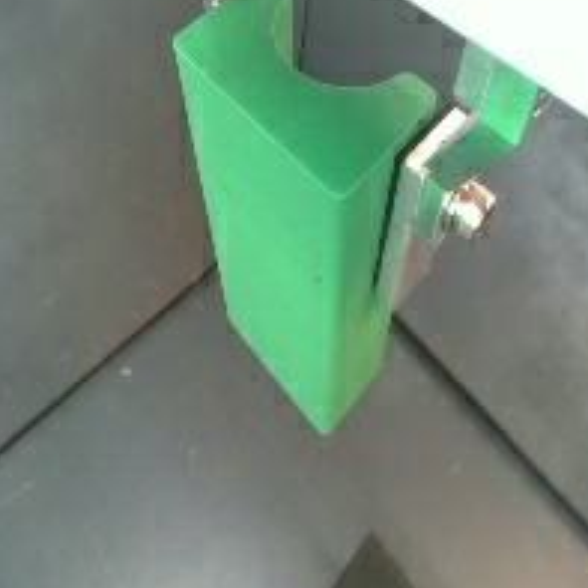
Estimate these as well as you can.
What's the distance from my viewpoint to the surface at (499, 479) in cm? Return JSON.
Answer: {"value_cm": 33.7}
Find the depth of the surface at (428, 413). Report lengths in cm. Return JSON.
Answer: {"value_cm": 35.6}
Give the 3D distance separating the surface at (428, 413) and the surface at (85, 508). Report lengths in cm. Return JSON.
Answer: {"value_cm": 25.2}
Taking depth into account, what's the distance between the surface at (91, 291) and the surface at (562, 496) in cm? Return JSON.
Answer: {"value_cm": 35.6}
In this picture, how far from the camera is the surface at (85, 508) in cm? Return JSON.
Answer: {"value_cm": 31.9}
